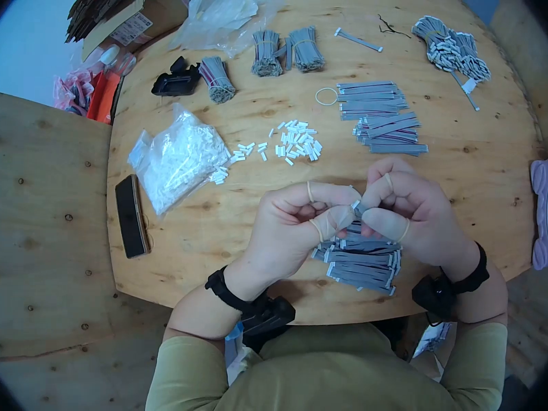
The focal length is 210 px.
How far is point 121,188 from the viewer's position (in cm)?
36.2

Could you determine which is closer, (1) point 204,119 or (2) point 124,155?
(1) point 204,119

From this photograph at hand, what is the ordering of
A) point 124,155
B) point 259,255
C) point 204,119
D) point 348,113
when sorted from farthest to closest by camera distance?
point 124,155
point 204,119
point 348,113
point 259,255

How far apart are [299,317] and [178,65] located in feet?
1.716

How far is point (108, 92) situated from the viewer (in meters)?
0.422

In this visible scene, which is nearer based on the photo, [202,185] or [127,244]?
[202,185]

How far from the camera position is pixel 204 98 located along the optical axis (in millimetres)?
327

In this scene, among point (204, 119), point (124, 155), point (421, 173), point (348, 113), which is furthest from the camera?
point (124, 155)

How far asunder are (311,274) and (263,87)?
293 mm

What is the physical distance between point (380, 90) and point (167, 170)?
345 millimetres

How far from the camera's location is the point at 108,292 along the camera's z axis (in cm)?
37.3

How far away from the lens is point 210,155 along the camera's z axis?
0.294m

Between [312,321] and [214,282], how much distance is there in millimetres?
163

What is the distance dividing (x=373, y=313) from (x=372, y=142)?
0.785 ft

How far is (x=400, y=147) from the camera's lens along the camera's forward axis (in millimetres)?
238

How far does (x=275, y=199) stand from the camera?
7.13 inches

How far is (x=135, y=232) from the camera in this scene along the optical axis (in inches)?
13.25

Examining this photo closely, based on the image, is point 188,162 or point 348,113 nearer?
point 348,113

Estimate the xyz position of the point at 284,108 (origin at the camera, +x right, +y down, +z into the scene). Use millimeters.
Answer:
(17, -145, 290)

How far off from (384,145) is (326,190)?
0.479ft

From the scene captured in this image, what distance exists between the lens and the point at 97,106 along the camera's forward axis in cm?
44.0

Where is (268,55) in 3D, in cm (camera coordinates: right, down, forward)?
(-0.7, -22.6, 25.8)

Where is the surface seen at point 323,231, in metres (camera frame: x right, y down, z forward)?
(0.038, 0.020, 0.161)
